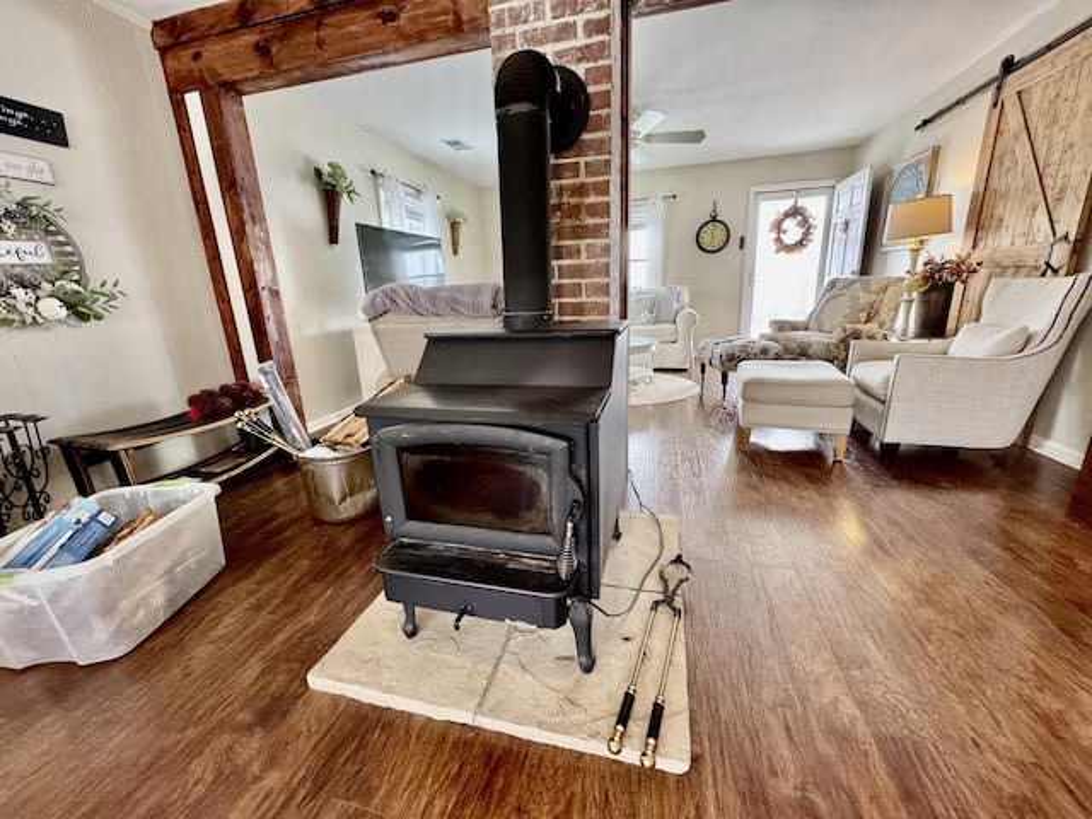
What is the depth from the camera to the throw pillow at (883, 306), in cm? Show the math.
Edge pixels: (898, 281), (883, 329)
Real size parallel to the image plane ~ 38.6 cm
Size in the image = sqrt((898 - 883)**2 + (329 - 281)**2) = 50 px
Focal length ~ 450 px
Depth = focal length * real size / size in the image = 450 * 38.6 / 50 = 347.4 cm
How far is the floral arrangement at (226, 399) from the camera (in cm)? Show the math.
Edge pixels: (187, 412), (264, 393)
Real size parallel to the image plane ~ 36.8 cm
Size in the image = sqrt((264 - 187)**2 + (412 - 393)**2) = 79 px
Depth = focal length * real size / size in the image = 450 * 36.8 / 79 = 209.6 cm
